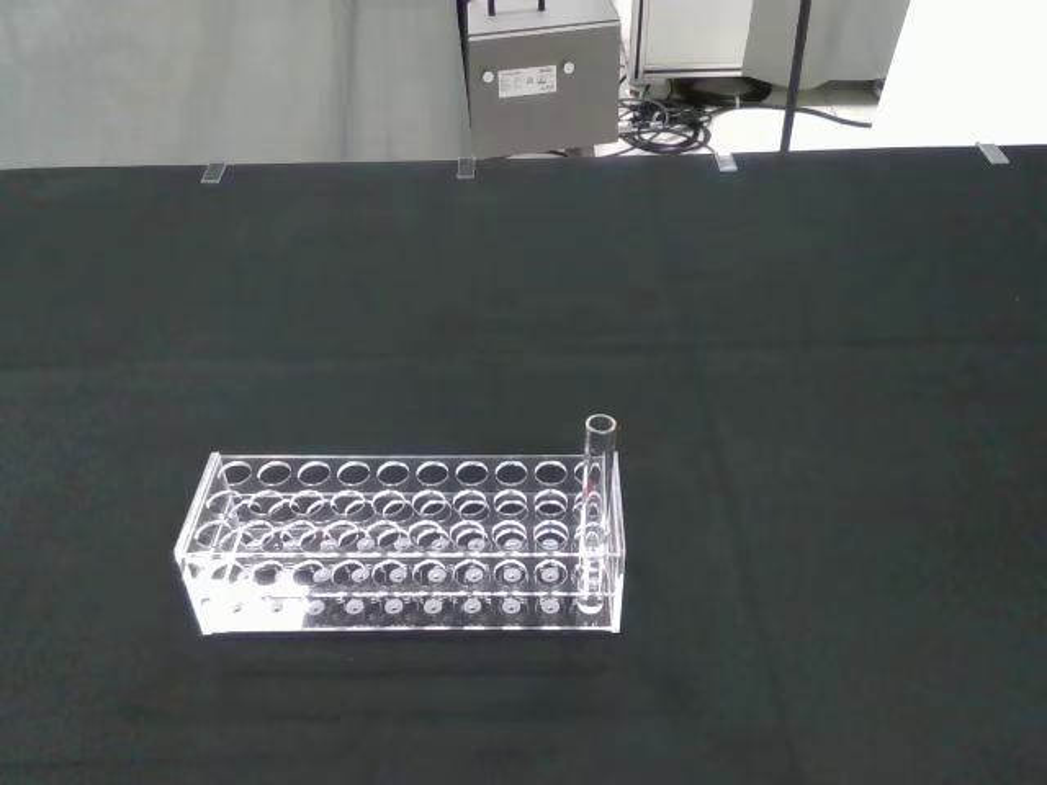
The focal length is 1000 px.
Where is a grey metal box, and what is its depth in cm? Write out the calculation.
Pixel: (543, 72)
Endpoints: (468, 79), (617, 79)
Apparent size = 617 − 468 = 149 px
True size ≈ 29.1 cm
Distance = focal length × true size ÷ apparent size = 1000 × 29.1 ÷ 149 = 195.3 cm
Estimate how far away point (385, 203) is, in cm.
98.5
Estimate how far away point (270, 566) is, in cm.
58.7
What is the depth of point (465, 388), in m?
0.771
